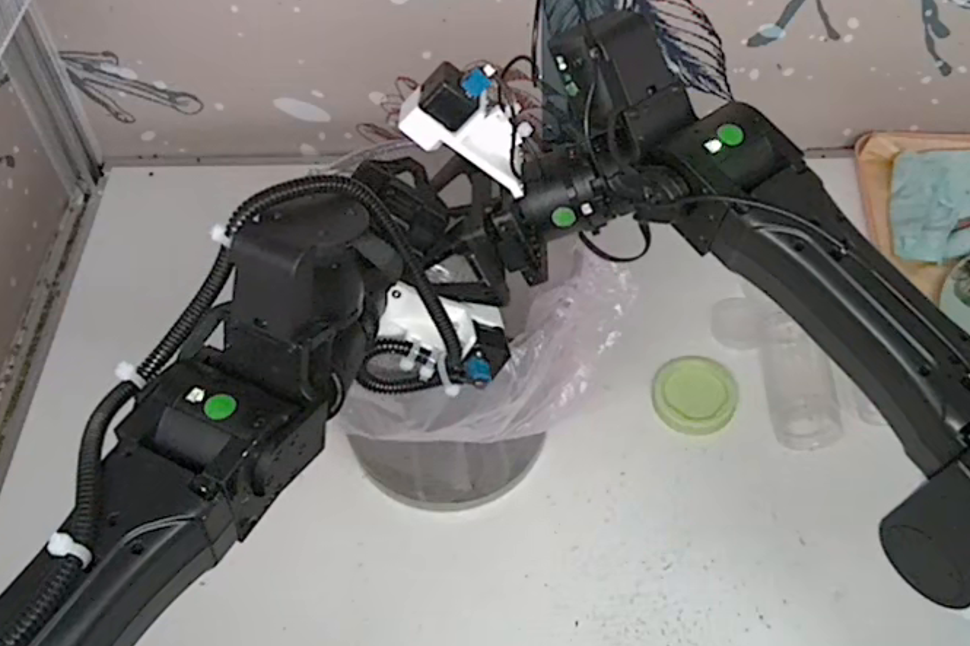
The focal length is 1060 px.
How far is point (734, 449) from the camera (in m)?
1.002
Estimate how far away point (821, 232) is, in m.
0.593
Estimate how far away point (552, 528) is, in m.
0.955
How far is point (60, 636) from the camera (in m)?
0.448
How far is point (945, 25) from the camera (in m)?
1.169
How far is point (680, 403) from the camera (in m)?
1.022
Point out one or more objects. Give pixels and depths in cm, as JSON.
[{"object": "short clear mung bean jar", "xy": [804, 382], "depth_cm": 101.2}]
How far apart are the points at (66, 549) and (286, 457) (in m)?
0.112
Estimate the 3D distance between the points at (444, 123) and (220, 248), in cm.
18.4
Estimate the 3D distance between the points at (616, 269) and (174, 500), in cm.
43.1
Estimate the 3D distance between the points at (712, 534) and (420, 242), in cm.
44.5
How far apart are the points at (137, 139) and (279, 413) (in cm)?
83.8
